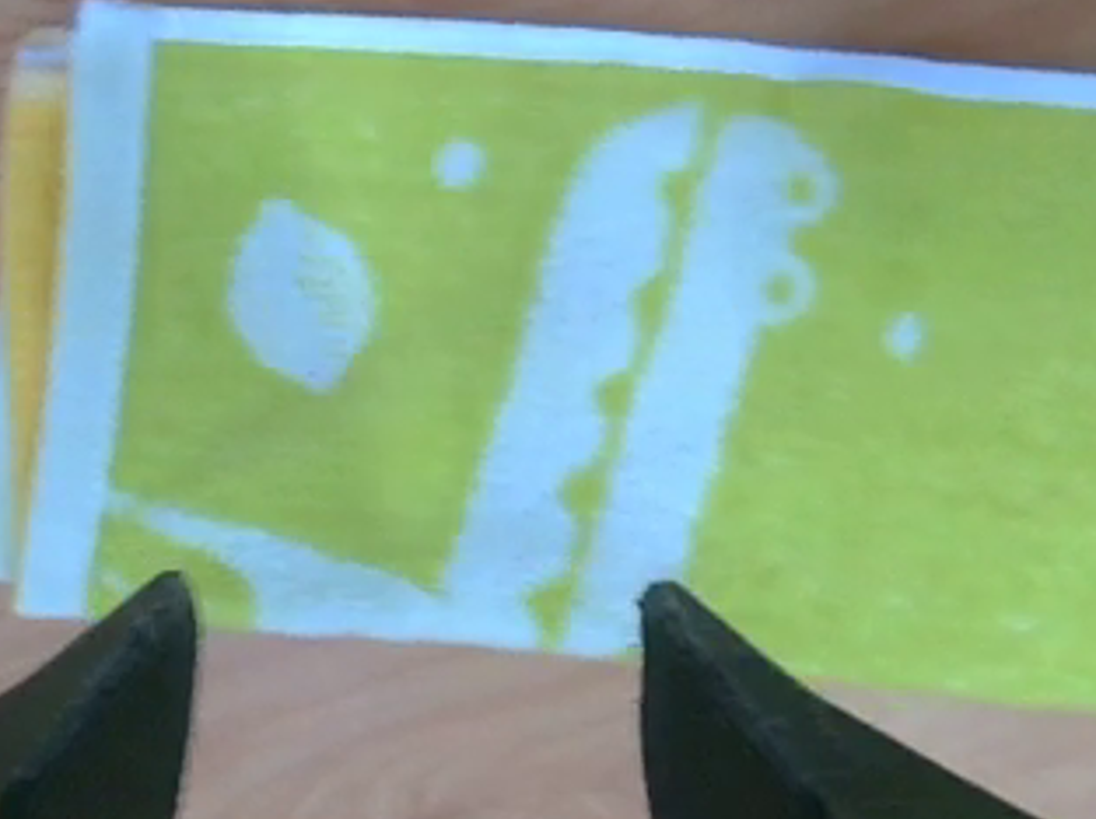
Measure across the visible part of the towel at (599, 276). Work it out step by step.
True size ≈ 12.5 cm
Edges: (566, 648), (622, 31)
Size in pixels = √((622 - 566)² + (648 - 31)²) = 620 px
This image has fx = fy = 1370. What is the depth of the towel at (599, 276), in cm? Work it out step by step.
Distance from the camera = focal length × true size / size in pixels = 1370 × 12.5 / 620 = 27.6 cm
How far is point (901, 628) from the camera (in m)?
0.283
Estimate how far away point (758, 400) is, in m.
0.280
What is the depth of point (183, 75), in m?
0.270
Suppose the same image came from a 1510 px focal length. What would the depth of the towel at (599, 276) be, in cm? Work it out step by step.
Distance from the camera = focal length × true size / size in pixels = 1510 × 12.5 / 620 = 30.4 cm
